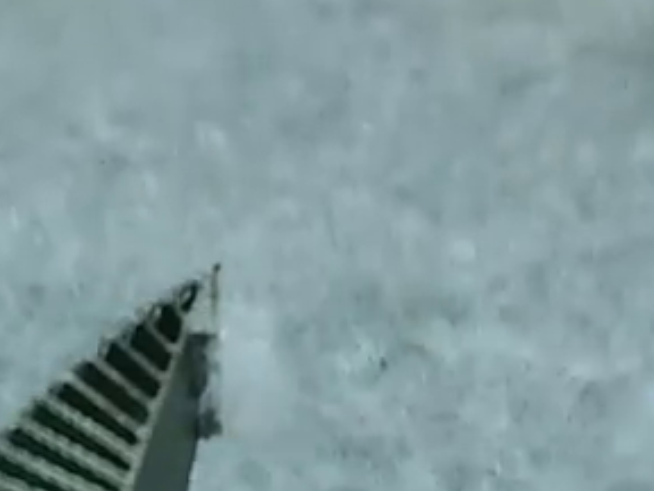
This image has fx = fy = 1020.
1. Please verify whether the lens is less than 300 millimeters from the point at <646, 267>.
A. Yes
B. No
A
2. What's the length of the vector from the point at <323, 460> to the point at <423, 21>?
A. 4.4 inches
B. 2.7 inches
A
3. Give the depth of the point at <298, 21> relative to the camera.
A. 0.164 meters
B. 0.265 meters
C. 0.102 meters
B
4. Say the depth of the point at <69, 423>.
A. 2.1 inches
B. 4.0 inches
B
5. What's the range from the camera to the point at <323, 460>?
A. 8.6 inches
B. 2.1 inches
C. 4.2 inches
A
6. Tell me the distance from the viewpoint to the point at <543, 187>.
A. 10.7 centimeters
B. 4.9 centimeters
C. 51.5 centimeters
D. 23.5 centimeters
D
